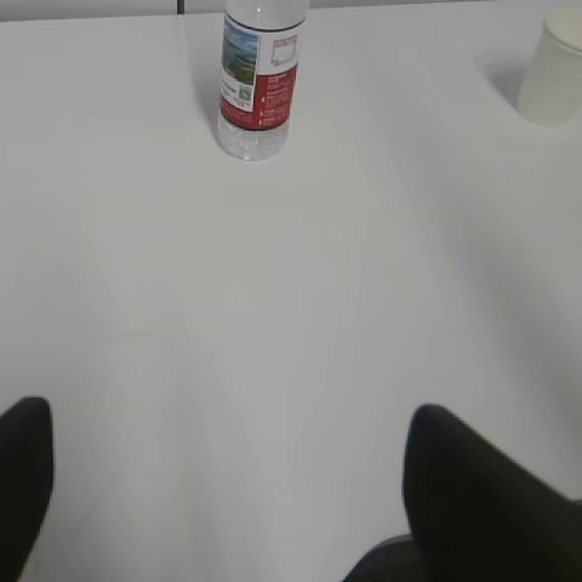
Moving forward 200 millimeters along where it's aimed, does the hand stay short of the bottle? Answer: Yes
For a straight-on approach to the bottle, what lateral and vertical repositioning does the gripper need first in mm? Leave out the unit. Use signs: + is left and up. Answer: [-23, 40]
